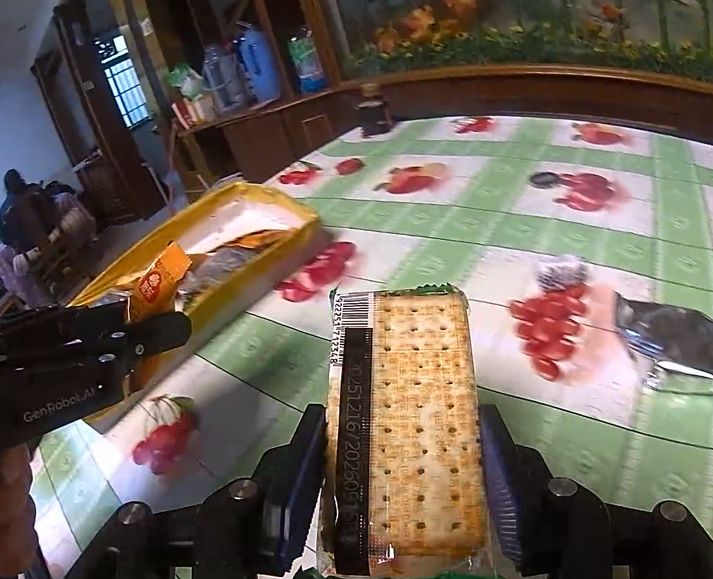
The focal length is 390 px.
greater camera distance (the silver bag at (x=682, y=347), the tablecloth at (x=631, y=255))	tablecloth
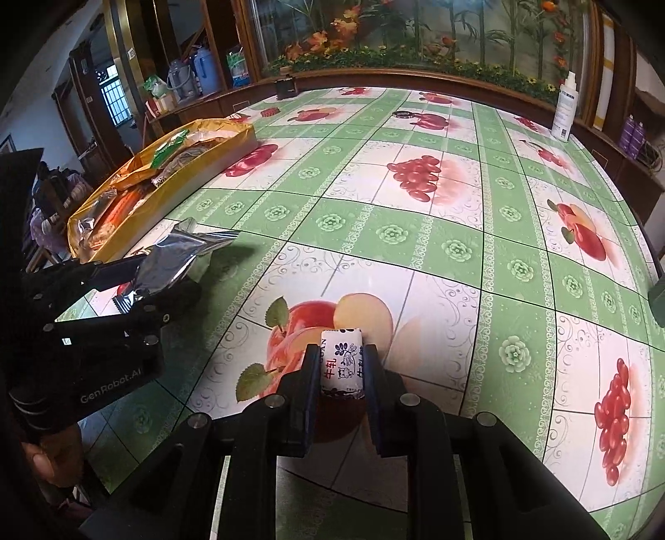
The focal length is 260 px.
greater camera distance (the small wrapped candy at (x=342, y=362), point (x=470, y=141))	point (x=470, y=141)
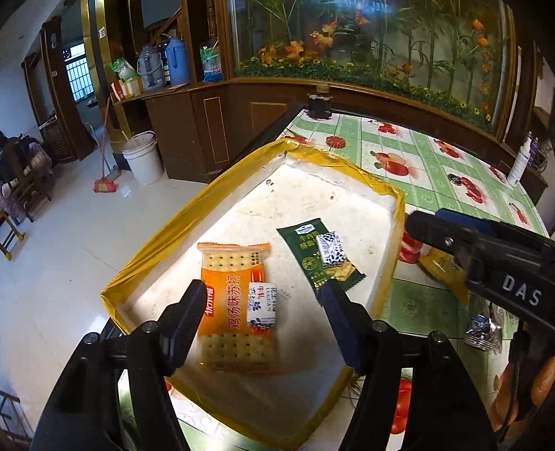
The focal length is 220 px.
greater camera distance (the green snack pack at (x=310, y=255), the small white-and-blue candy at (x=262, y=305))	green snack pack
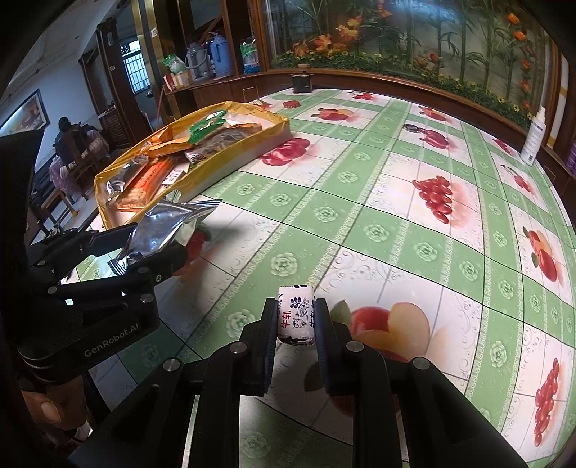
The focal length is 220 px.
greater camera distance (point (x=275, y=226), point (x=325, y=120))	point (x=325, y=120)
